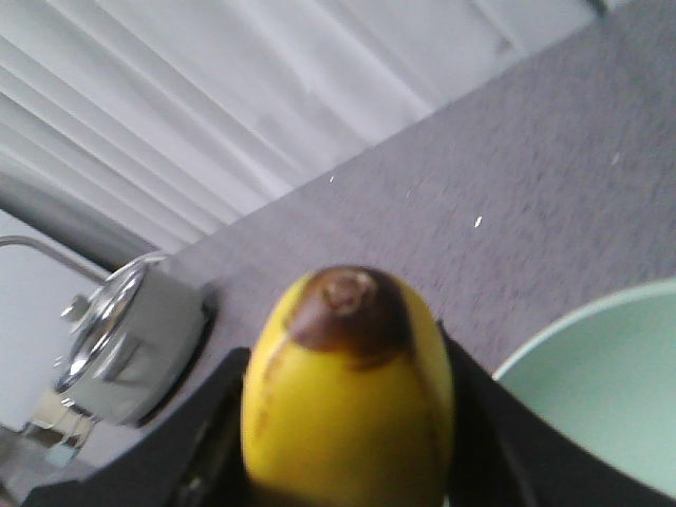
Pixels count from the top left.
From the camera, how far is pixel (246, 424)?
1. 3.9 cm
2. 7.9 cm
2
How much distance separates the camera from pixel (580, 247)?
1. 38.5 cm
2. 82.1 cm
1
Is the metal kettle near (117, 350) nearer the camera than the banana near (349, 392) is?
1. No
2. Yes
1
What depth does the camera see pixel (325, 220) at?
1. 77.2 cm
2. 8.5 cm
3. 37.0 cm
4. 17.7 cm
1
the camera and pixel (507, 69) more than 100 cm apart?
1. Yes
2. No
2
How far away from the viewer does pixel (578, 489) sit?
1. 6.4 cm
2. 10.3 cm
1
